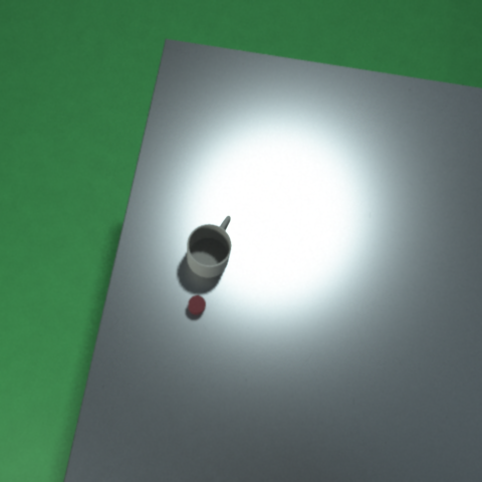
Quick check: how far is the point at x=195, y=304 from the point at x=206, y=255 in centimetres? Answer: 9.9
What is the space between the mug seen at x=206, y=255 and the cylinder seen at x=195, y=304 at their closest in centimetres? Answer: 4.0
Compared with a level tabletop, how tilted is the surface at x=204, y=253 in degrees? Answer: 0
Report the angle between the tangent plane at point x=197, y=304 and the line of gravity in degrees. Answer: 89
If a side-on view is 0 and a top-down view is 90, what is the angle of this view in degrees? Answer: 72
